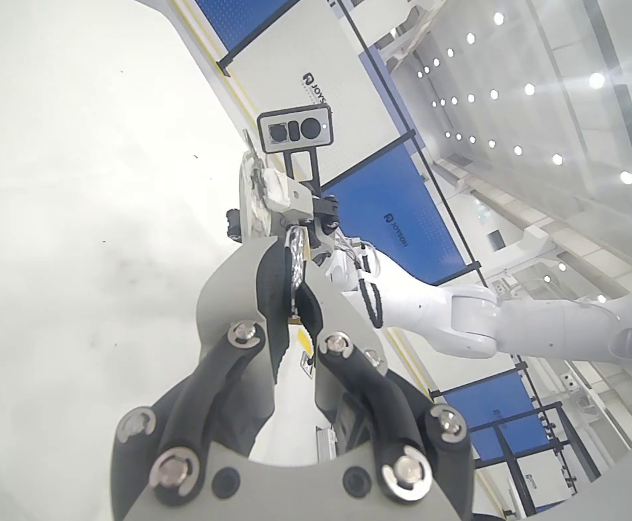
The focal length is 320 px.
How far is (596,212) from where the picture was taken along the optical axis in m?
4.917

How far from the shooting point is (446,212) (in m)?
2.853

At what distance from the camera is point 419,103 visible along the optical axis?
260.94 inches

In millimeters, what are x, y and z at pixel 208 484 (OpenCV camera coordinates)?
(-21, 44, 58)

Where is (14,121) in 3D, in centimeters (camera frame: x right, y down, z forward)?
(-23.5, -10.9, 22.4)

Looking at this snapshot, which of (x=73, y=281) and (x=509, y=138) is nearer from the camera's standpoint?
(x=73, y=281)

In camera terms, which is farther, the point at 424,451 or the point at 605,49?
the point at 605,49

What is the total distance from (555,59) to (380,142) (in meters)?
3.552

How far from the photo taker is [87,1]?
0.371 meters

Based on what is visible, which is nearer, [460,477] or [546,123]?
[460,477]

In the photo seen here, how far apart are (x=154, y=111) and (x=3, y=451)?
402 mm

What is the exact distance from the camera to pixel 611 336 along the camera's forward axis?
445mm

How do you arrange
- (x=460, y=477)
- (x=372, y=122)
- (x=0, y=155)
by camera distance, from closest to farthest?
(x=460, y=477), (x=0, y=155), (x=372, y=122)

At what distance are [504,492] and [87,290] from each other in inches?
238.67

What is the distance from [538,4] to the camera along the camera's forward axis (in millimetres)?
3960

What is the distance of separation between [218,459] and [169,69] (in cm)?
60.3

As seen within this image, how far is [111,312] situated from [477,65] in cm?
708.5

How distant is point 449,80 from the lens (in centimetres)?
634.2

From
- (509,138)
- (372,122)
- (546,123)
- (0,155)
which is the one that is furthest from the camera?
(509,138)

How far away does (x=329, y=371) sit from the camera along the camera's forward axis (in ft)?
0.283

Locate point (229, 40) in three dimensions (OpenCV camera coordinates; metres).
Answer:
(-0.697, -1.791, 2.510)

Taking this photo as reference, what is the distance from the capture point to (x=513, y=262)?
5974 millimetres

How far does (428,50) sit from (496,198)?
10.598ft
